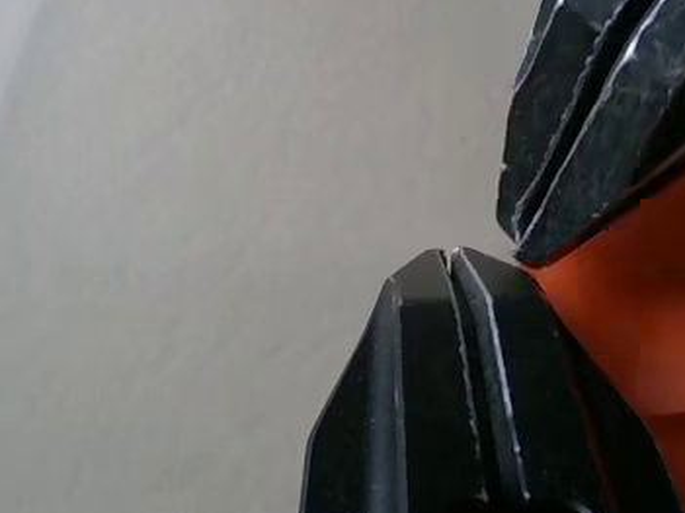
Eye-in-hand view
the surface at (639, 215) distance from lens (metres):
0.093
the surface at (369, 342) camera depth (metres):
0.079
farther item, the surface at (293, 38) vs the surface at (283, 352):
surface at (293, 38)
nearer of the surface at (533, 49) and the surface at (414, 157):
surface at (533, 49)
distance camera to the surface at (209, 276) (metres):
0.112
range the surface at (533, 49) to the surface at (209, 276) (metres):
0.056
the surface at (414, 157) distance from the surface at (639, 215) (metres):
0.033
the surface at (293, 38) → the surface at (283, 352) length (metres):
0.053
